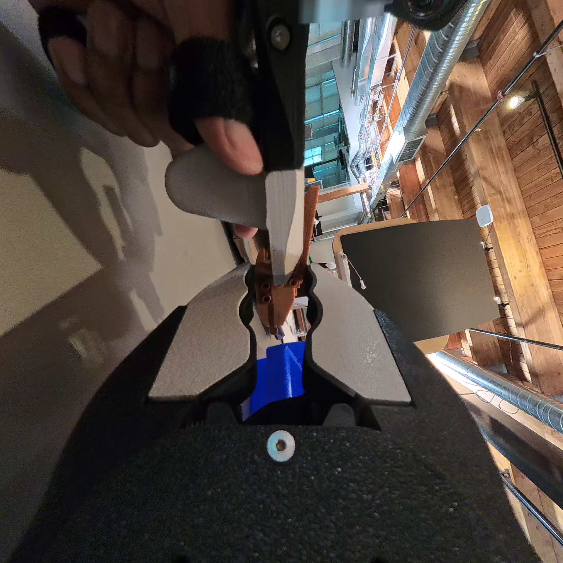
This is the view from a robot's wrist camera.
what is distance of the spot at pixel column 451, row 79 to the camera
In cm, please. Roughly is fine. Estimated at 317 cm.
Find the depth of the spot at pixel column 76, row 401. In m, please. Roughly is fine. About 0.10 m.
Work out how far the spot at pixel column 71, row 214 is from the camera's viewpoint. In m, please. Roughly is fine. Somewhere near 0.12 m.
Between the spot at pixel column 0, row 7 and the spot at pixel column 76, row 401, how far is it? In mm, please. Around 174 mm.
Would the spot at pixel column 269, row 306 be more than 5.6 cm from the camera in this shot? Yes
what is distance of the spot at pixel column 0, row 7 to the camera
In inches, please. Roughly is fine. The camera is 4 in from the spot at pixel column 0, row 7.
